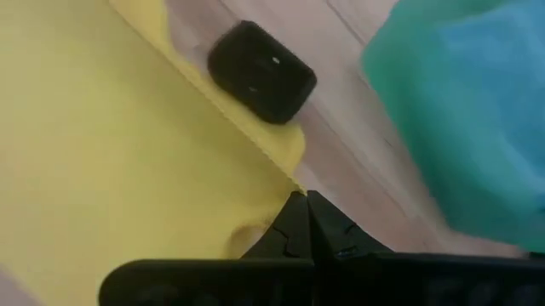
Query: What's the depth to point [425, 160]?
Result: 210 mm
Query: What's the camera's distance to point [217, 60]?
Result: 168 mm
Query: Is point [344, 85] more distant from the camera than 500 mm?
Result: no
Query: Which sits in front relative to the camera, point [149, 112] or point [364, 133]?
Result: point [149, 112]
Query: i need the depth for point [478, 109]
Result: 197 mm
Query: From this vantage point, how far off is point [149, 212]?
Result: 150 mm
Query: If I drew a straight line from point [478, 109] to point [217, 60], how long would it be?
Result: 186 mm
